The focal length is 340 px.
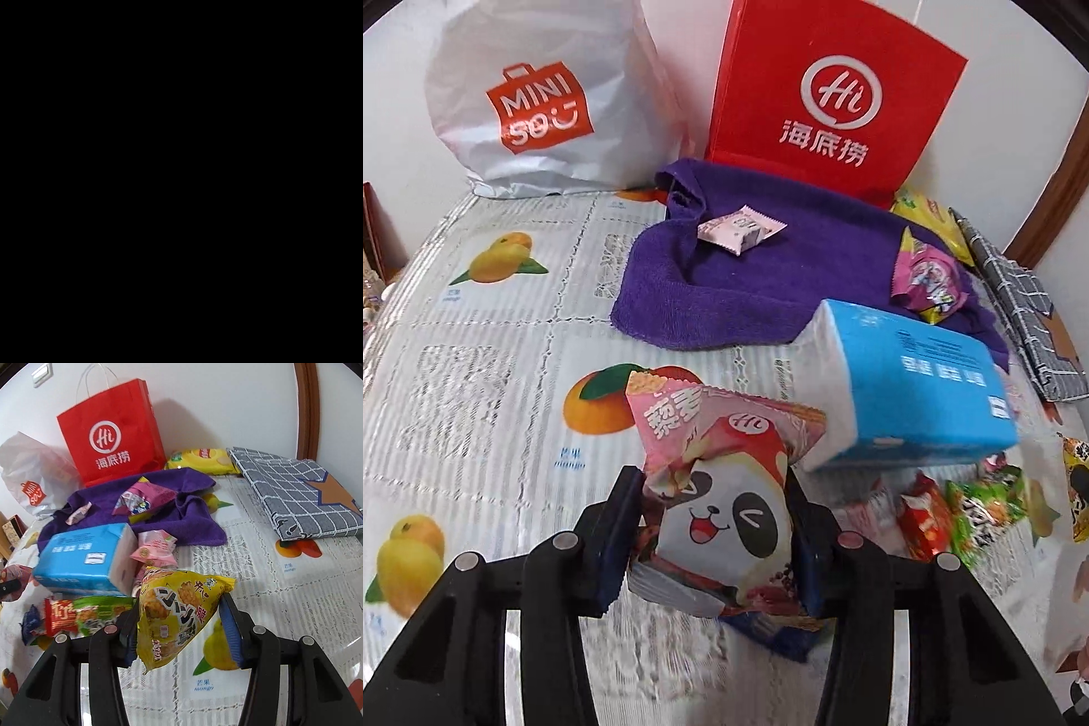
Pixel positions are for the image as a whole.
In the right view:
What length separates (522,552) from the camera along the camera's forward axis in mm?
126

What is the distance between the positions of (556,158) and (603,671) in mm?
385

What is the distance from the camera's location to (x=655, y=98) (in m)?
0.25

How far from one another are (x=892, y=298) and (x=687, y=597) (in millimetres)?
286

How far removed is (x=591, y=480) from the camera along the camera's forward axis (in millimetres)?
157

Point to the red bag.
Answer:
(829, 95)

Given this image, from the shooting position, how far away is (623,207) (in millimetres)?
294

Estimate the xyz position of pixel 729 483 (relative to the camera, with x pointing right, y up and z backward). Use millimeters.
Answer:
(1, -29, -81)

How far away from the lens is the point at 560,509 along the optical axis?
144 millimetres

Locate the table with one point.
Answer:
(489, 336)

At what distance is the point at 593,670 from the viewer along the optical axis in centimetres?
9.8

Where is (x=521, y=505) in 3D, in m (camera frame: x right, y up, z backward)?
(-0.102, -0.070, -0.139)

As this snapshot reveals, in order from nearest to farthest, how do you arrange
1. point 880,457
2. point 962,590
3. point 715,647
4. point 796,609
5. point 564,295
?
point 962,590 → point 796,609 → point 715,647 → point 880,457 → point 564,295

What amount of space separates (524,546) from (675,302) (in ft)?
0.51

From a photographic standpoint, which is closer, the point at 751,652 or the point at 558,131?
the point at 751,652

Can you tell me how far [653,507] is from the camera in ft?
0.30

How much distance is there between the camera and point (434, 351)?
172mm

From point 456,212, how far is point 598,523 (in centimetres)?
37.9

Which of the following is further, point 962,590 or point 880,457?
point 880,457
